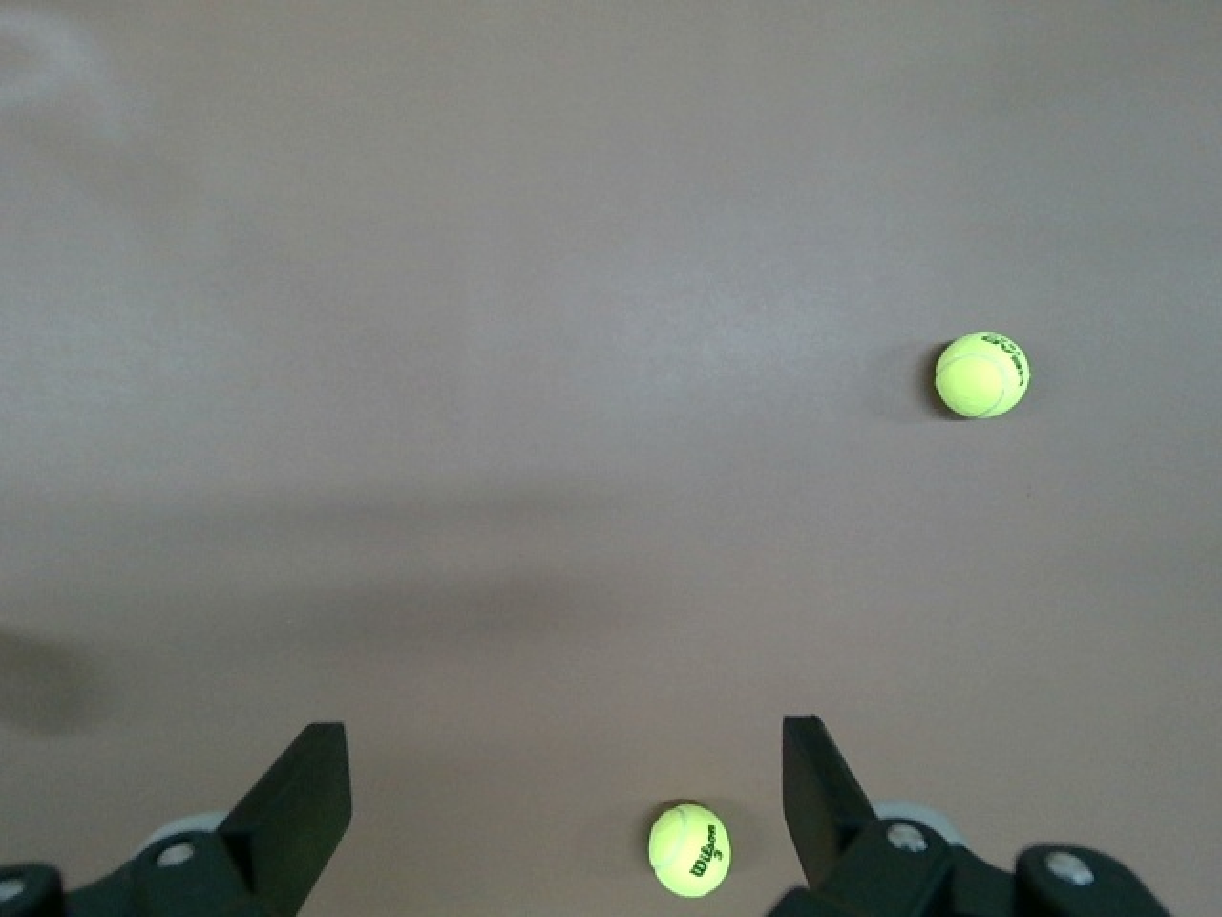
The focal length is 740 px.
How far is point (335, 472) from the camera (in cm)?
61.5
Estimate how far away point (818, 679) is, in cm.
63.0
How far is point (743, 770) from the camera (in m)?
0.64
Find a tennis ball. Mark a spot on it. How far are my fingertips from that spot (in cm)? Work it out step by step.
Where the fingertips would meet: pixel (566, 730), depth ≈ 16.4 cm
Tennis ball: pixel (690, 841), depth ≈ 59.1 cm
Ahead = object depth - fingertip depth = 59.1 - 16.4 = 42.7 cm
Right of the fingertips ≈ 7.1 cm
Down from the fingertips ≈ 24.6 cm
Straight-line distance = √(ahead² + right² + down²) = √(42.7² + 7.1² + 24.6²) = 49.8 cm
